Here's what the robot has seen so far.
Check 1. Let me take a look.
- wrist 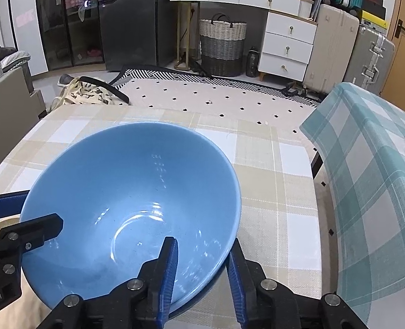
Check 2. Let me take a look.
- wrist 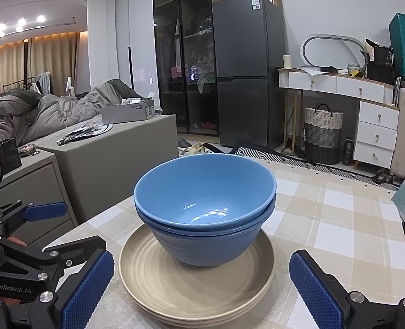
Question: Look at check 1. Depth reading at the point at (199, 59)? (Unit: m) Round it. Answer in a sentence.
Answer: Its depth is about 1.7 m.

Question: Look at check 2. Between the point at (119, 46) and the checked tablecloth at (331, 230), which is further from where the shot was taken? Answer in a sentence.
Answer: That's the point at (119, 46).

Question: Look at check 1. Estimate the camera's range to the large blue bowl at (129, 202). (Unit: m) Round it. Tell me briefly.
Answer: About 0.2 m from the camera.

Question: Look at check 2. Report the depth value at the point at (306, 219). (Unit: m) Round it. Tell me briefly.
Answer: Somewhere near 0.4 m.

